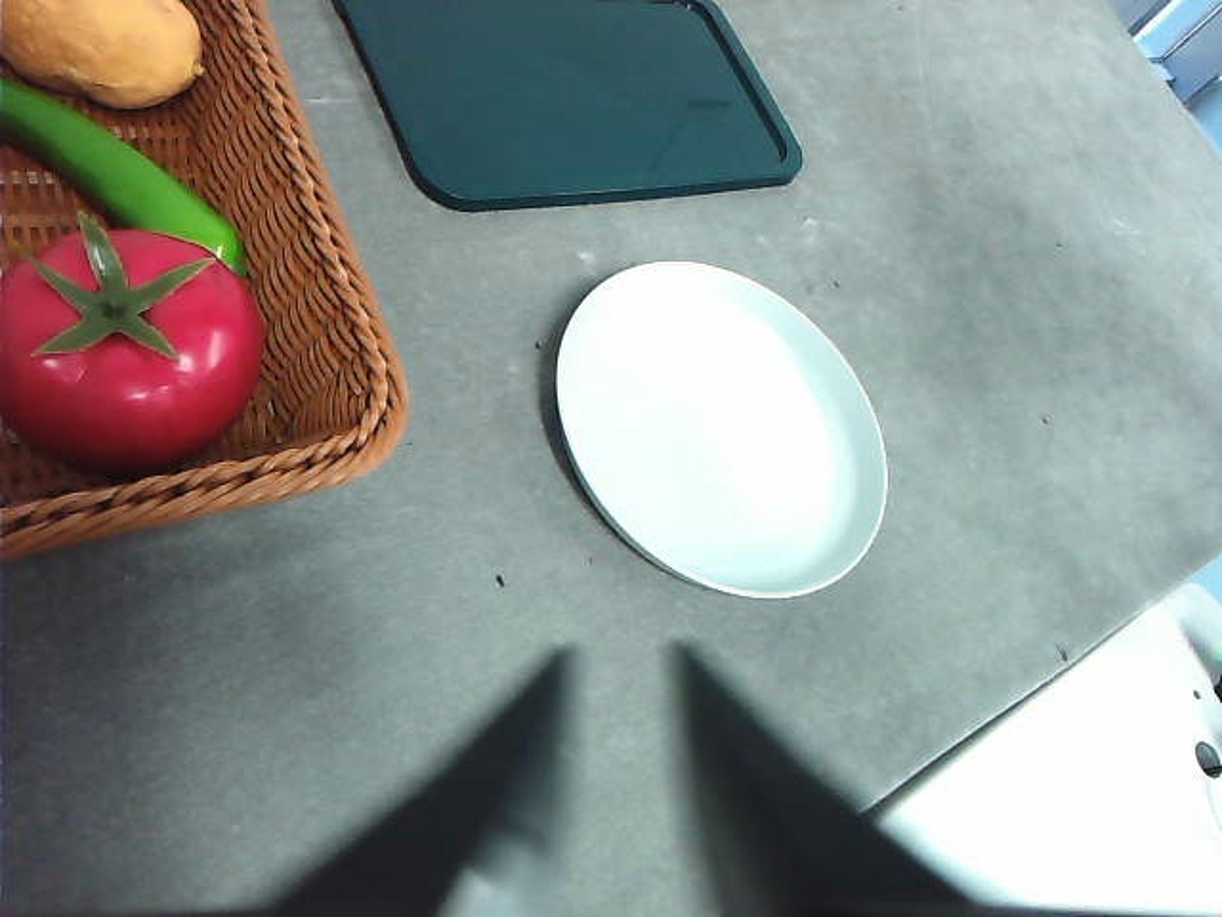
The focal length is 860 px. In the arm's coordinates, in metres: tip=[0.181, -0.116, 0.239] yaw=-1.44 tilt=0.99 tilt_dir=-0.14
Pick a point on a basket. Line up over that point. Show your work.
Basket: at (325, 325)
Where the gripper would land: (388, 878)
Error right in the picture ~ -0.058 m
Error up in the picture ~ 0.176 m
Picture right, in the arm's axes = (cos(yaw), sin(yaw)) = (cos(-1.44), sin(-1.44)) = (0.130, -0.991)
Picture up, in the arm's axes = (-sin(yaw), cos(yaw)) = (0.991, 0.130)
Move = error right * picture right + error up * picture up = -0.058 * (0.130, -0.991) + 0.176 * (0.991, 0.130) = (0.167, 0.080) m
Target = tip + move = (0.181, -0.116) + (0.167, 0.080) = (0.348, -0.036) m
Distance to move = sqrt(0.167**2 + 0.080**2) = 0.185 m
Lined up already (within 0.02 m)? 0.185 >= 0.02, so no
